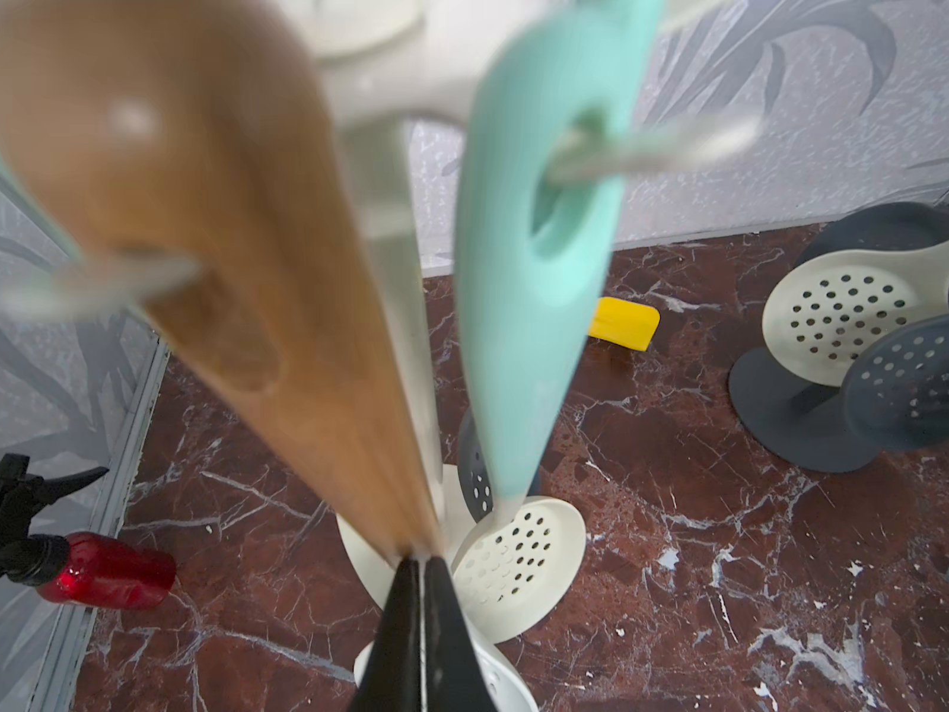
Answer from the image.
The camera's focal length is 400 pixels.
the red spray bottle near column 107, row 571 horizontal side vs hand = left
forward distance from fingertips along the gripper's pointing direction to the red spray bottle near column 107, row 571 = 15.2 cm
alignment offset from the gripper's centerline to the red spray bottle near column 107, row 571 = left 26.0 cm, down 20.6 cm
